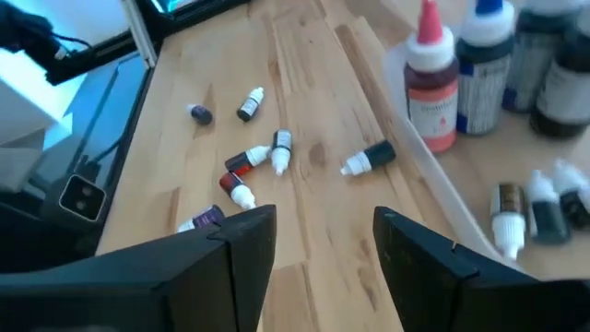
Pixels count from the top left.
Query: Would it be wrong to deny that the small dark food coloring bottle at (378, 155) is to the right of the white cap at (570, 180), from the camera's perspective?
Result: No
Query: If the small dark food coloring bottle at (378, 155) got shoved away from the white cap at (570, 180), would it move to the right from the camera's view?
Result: No
